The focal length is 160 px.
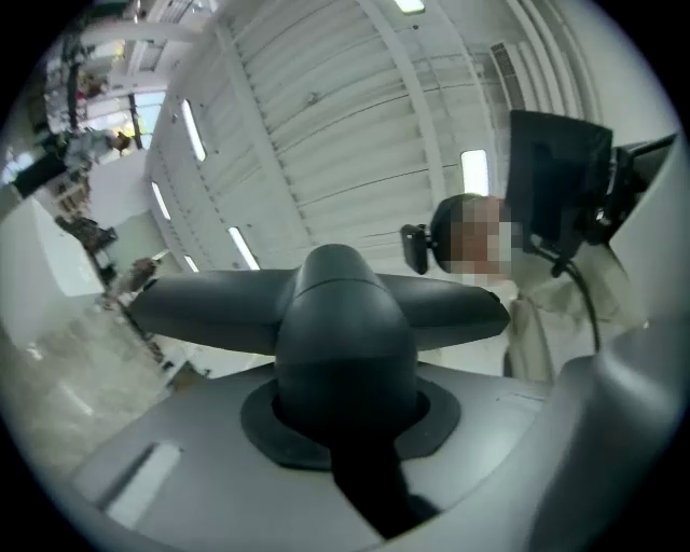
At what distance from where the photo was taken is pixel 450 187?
1244mm

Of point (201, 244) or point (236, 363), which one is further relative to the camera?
point (201, 244)

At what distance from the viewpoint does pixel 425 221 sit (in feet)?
5.039

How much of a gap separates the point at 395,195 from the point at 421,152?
476 mm

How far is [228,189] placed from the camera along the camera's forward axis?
216.2 centimetres

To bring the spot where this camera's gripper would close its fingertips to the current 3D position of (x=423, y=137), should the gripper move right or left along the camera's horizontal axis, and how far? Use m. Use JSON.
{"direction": "right", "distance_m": 0.613}

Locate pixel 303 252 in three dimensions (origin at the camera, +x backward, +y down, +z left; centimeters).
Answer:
(-219.6, -28.8, 55.0)

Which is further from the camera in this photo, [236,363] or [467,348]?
[236,363]

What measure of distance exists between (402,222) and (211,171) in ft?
10.304

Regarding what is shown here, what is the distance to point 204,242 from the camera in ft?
10.969

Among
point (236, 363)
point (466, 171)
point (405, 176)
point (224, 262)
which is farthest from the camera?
point (224, 262)

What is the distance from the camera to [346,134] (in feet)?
4.211

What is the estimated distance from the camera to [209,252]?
351.1cm

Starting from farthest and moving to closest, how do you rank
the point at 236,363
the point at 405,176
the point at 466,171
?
the point at 236,363 > the point at 405,176 > the point at 466,171

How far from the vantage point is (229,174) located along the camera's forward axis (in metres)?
1.979

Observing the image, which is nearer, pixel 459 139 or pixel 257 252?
pixel 459 139

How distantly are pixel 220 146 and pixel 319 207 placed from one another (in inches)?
76.81

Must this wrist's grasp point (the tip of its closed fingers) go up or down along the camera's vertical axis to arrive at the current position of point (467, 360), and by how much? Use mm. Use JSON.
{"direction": "down", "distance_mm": 1100}

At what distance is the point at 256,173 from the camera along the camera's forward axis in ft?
6.026

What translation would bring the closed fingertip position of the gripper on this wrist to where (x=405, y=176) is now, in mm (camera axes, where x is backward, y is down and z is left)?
(-1243, -978, -584)

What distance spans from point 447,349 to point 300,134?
3.274 m

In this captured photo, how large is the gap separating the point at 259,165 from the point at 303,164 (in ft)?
2.274

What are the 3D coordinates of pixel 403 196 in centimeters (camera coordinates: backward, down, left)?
(-147.5, -76.6, -59.9)

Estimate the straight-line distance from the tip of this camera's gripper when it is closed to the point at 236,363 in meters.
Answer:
3.744

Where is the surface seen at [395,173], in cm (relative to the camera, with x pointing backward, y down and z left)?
(-137.1, -96.2, -49.3)

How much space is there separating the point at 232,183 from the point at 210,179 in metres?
0.657

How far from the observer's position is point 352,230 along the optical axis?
1896 millimetres
